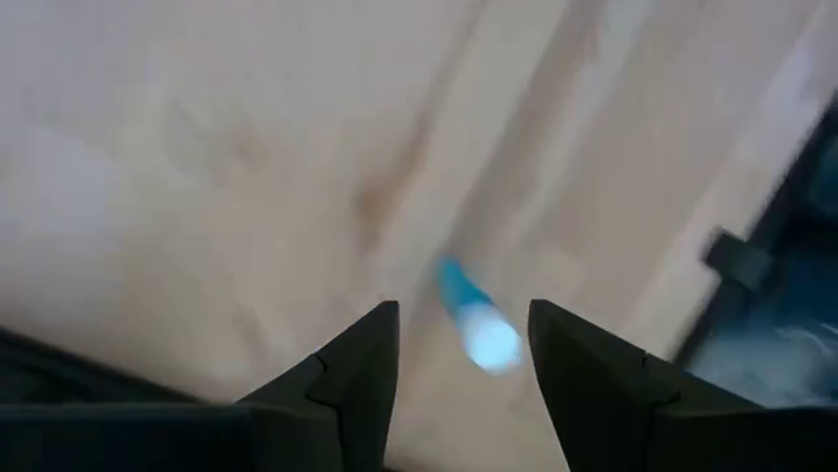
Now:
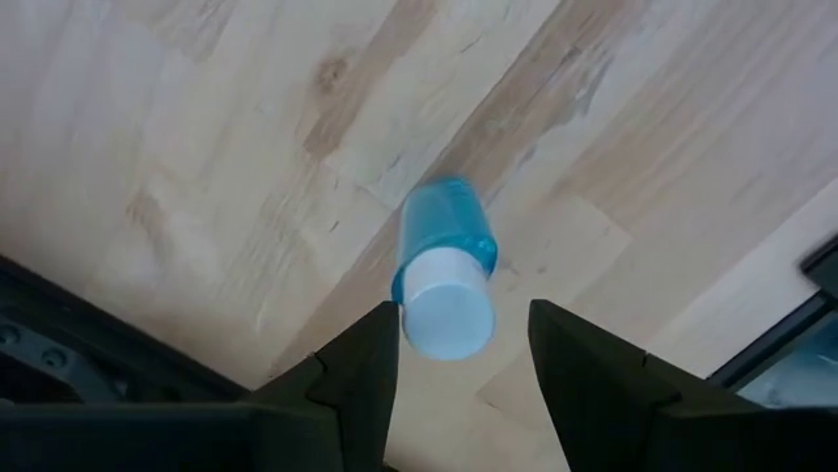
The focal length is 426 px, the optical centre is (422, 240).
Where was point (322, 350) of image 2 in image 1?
on the gripper
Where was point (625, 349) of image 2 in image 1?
on the gripper
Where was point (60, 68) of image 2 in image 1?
[162, 245]
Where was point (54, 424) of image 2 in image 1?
on the gripper
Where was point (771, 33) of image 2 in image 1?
[620, 131]
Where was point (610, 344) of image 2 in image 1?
on the gripper
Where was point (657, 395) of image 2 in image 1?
on the gripper
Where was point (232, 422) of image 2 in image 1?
on the gripper
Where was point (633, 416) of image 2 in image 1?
on the gripper
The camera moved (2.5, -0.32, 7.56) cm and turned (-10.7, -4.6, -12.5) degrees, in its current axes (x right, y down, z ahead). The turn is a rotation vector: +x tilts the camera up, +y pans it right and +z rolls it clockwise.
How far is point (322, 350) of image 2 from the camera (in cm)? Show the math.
Match in image 1: it moves with the camera, so can't triangulate
Estimated depth ≈ 7.6 cm
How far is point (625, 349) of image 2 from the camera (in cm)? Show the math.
Match in image 1: it moves with the camera, so can't triangulate
Estimated depth ≈ 7.6 cm
